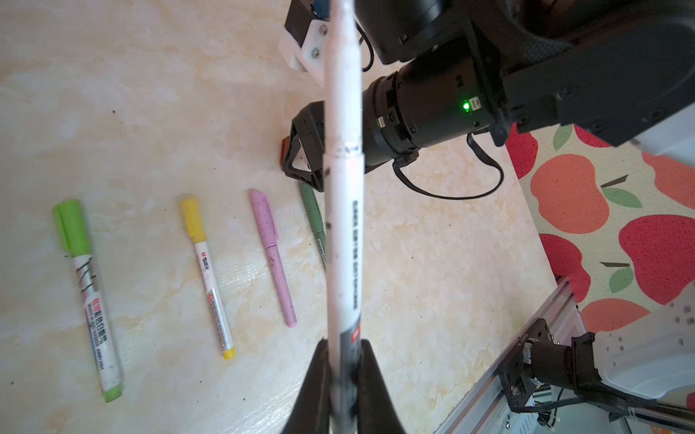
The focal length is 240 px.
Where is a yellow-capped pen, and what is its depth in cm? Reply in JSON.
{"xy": [209, 277], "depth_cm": 21.9}
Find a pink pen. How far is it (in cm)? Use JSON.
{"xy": [272, 259], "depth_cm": 25.0}
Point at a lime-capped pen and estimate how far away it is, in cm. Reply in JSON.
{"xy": [87, 297], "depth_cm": 17.8}
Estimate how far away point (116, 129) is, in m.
0.218
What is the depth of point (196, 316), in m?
0.215
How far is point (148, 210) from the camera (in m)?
0.216
